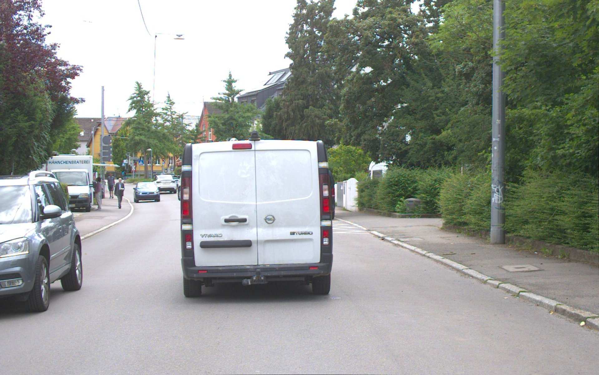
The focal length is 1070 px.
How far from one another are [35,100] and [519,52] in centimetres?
1305

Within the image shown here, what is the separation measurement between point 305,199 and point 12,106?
551 inches

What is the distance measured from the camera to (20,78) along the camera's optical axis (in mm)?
25651

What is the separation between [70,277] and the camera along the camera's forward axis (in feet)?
45.4

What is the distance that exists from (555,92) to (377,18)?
80.3 ft

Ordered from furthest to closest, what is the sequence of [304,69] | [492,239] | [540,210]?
[304,69] → [492,239] → [540,210]

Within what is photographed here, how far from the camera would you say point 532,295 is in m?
13.7

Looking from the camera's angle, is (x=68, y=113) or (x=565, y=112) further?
(x=68, y=113)

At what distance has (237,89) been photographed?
71548mm

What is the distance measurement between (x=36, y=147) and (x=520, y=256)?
47.4ft

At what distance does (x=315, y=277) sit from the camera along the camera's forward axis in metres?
12.3

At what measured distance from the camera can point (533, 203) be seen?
21.2 meters

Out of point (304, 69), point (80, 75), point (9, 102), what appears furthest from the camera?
point (304, 69)

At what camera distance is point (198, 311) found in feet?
39.3

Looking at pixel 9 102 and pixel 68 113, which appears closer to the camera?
pixel 9 102

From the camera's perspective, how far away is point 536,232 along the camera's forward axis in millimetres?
21633

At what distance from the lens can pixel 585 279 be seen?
50.6 feet

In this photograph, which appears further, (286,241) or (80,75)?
(80,75)

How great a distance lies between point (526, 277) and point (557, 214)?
4106 mm

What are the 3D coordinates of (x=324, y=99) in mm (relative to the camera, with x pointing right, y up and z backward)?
(1879, 5764, -73912)

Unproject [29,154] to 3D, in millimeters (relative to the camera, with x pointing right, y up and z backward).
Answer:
(-7087, 757, -28234)

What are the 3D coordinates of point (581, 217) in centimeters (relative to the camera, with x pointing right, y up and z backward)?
(484, -57, -1823)

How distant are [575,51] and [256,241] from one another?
408 inches
